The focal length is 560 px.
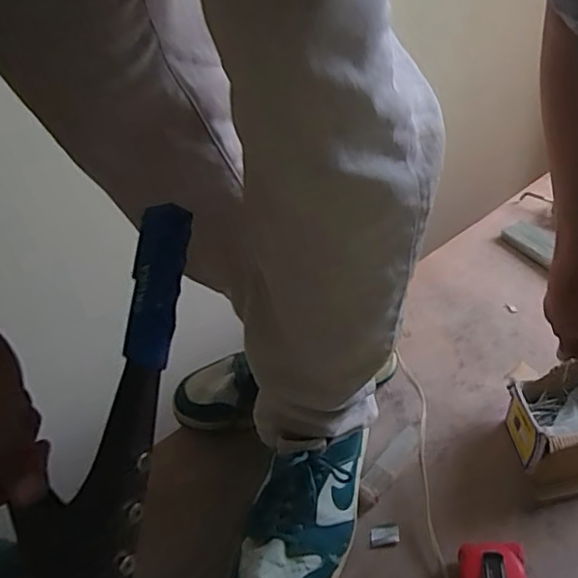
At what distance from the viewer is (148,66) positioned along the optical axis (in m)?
0.424

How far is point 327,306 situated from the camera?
424 millimetres

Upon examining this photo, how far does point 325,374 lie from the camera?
476mm

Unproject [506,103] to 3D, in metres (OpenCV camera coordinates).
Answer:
(0.514, -0.440, 1.237)

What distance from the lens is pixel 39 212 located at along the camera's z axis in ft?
1.502

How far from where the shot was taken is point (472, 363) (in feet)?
2.403

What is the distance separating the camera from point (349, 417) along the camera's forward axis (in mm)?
565

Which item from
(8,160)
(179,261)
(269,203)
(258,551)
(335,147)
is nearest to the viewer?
(335,147)

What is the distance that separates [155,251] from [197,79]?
0.175 metres

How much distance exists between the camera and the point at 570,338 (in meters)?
0.499

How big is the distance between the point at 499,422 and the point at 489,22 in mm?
974

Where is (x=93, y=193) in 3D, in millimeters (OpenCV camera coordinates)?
(-156, -81, 501)

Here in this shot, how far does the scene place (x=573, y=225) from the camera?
40.9 centimetres

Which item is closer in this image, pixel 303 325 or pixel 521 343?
pixel 303 325

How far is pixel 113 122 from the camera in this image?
1.422 feet

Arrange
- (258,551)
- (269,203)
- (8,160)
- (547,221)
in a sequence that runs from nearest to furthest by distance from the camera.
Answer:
(269,203) < (8,160) < (258,551) < (547,221)

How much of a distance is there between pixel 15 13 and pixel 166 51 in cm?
9.3

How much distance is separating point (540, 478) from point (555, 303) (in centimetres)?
21.3

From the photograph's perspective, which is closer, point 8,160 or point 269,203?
point 269,203

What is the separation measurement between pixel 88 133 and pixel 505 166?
3.491 feet

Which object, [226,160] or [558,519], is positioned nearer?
[226,160]

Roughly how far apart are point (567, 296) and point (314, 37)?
0.327 meters

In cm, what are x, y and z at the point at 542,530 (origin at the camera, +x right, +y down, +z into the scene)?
(26.6, 25.4, 55.8)
